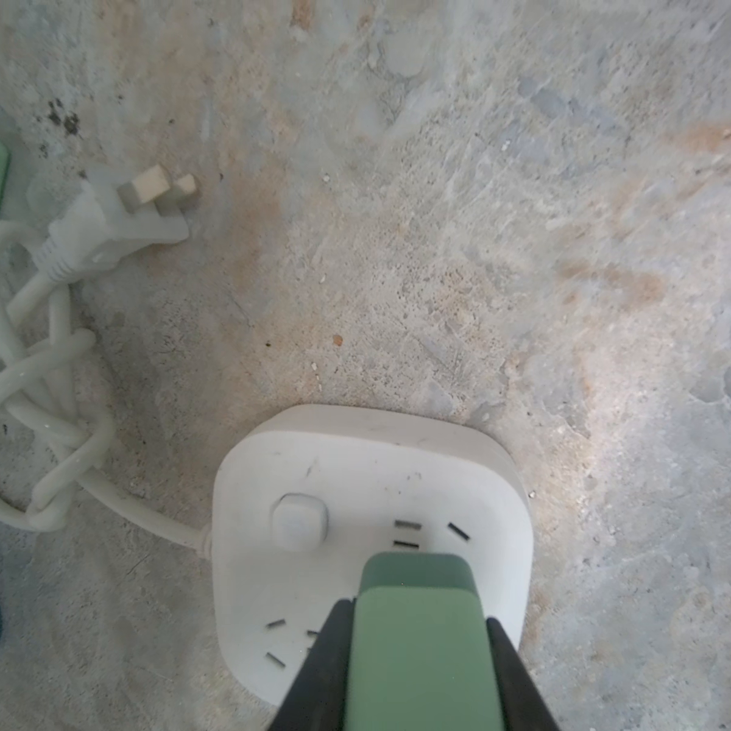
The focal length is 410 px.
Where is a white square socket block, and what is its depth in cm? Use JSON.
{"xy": [415, 483], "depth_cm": 11.2}
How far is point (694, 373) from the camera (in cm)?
12.5
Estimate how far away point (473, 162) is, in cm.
12.0
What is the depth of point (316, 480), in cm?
11.7
